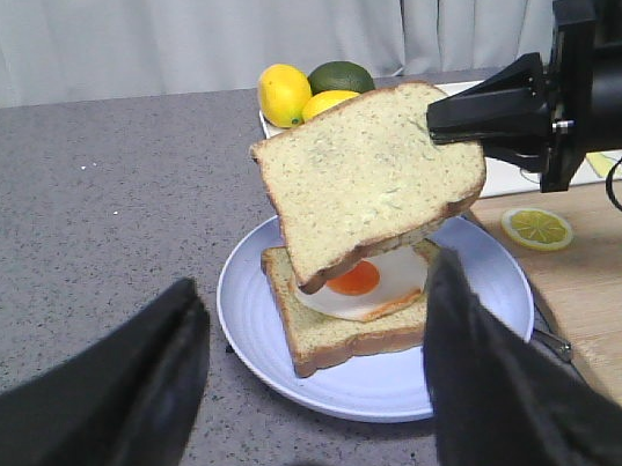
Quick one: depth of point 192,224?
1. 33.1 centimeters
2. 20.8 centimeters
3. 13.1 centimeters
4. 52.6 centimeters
4
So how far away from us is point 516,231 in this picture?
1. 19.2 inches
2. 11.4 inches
1
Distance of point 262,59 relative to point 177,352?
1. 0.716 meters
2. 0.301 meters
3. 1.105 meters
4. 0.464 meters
1
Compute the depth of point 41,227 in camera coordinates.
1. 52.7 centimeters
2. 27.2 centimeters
1
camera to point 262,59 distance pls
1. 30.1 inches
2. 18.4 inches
1
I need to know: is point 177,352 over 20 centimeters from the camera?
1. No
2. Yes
1
